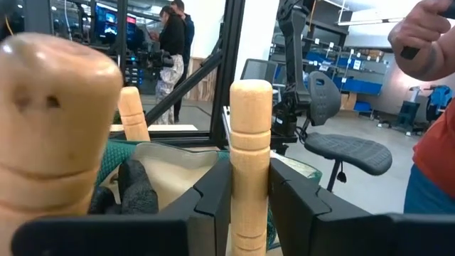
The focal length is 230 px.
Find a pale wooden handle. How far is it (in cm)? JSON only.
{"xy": [130, 104], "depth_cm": 18.3}
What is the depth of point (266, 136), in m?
0.10
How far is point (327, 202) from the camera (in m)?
0.06
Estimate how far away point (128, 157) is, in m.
0.17
